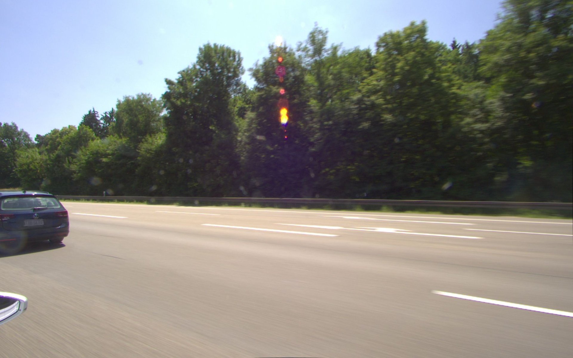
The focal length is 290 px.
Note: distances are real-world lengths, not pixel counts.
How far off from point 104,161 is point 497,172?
1959 inches

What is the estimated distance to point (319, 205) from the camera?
24.7m

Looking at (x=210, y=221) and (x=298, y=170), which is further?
(x=298, y=170)

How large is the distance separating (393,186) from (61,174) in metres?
57.7

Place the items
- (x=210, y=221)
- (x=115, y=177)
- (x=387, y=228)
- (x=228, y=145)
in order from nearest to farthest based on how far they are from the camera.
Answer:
(x=387, y=228)
(x=210, y=221)
(x=228, y=145)
(x=115, y=177)

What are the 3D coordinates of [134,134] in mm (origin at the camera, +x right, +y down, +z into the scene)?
(-22214, -6979, 42590)

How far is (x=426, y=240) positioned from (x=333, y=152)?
1870cm

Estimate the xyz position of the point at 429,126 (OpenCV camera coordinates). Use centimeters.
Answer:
(1130, -447, 2328)

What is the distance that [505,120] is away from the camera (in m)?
20.2

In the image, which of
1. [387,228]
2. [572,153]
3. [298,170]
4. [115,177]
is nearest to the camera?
[387,228]

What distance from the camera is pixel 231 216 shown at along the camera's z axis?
1585cm

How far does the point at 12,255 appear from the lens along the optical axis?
6.53 m

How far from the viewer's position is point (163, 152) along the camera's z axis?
121 feet

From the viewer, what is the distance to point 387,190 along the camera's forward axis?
23076mm

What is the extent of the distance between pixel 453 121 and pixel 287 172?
14.8 m

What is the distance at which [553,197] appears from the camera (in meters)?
18.6

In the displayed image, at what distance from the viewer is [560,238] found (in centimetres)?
857

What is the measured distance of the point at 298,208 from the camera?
2211 centimetres

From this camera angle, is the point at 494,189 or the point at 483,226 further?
the point at 494,189

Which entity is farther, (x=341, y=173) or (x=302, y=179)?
(x=302, y=179)

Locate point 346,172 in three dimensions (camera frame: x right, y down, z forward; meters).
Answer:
(5.14, -0.97, 25.10)

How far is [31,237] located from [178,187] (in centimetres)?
3226

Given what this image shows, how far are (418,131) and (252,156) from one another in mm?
15543
